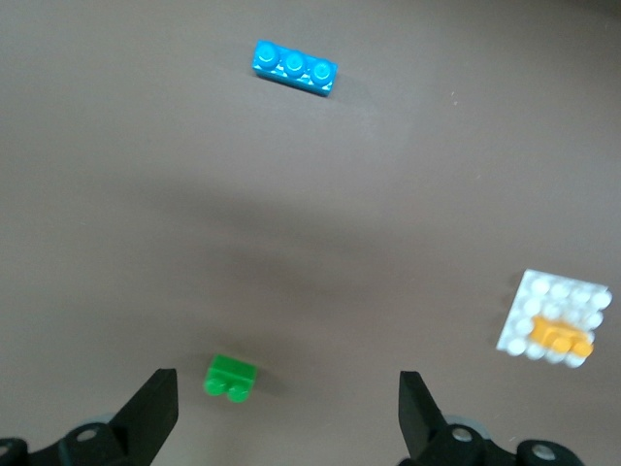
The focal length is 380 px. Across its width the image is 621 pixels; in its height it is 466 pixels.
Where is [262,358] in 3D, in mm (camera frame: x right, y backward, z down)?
(-76, -558, 180)

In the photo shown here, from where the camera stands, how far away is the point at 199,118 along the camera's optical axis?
475 millimetres

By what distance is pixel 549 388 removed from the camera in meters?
0.594

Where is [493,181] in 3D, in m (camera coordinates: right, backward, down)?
(0.245, -0.509, -0.076)

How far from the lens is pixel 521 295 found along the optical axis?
543 mm

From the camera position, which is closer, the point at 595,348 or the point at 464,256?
the point at 464,256

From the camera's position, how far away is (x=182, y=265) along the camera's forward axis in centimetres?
51.8

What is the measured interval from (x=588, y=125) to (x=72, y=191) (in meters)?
0.689

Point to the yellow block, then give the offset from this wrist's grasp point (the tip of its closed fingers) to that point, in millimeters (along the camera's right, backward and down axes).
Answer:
[561, 338], offset (350, -346, 76)

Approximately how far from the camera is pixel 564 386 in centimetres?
59.4

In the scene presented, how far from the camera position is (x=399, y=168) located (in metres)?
0.500

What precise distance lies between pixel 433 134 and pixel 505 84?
109 millimetres

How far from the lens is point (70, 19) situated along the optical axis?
0.442 meters

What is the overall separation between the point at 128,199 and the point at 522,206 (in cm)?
53.6

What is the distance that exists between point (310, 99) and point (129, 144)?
0.238 metres

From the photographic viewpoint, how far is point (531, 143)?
0.499 meters

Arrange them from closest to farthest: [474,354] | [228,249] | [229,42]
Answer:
[229,42]
[228,249]
[474,354]

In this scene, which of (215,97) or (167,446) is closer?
(215,97)
